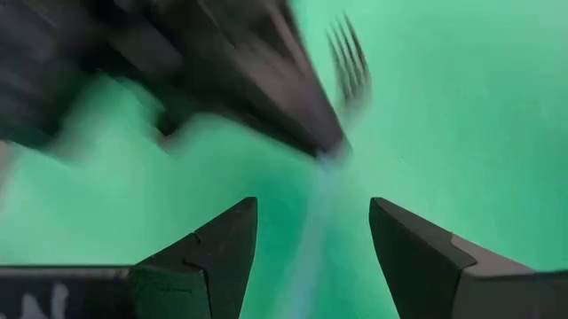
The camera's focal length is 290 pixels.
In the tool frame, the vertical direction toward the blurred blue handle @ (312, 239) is down.
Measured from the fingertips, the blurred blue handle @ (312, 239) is 0.116 metres away.
